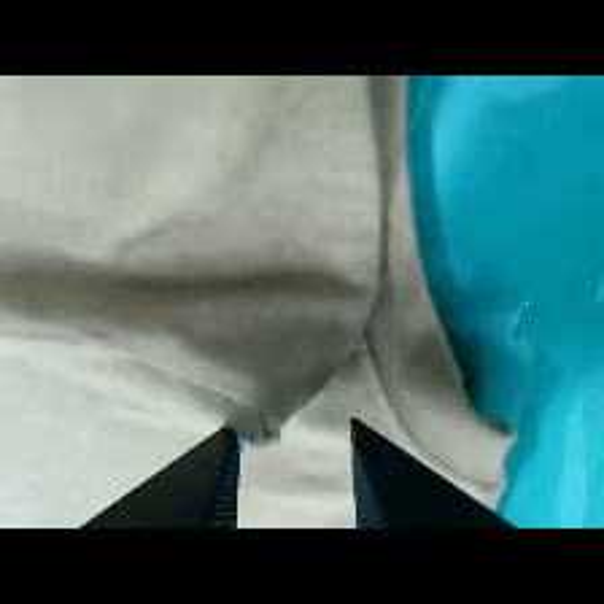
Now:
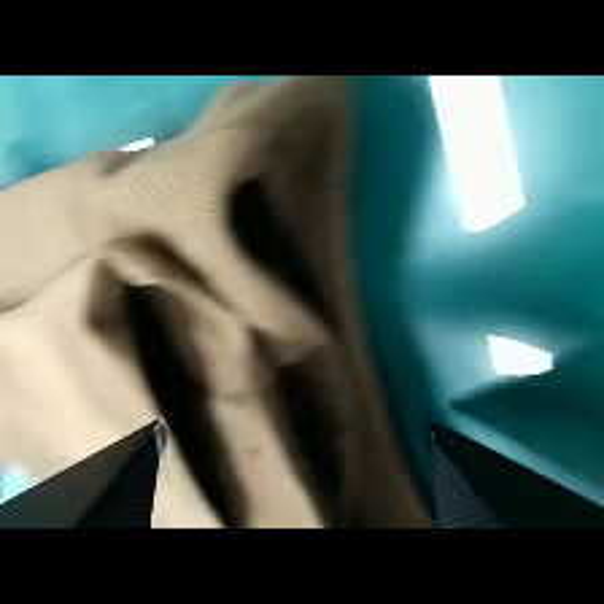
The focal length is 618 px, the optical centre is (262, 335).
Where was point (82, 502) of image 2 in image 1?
on the gripper
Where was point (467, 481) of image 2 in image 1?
on the gripper
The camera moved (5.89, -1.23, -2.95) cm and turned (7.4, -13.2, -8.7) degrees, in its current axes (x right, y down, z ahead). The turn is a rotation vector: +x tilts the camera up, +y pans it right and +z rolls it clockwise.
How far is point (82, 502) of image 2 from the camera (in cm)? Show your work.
Same point in image 1: it moves with the camera, so can't triangulate
Estimated depth ≈ 11.7 cm
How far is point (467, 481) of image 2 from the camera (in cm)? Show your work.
Same point in image 1: it moves with the camera, so can't triangulate
Estimated depth ≈ 13.5 cm
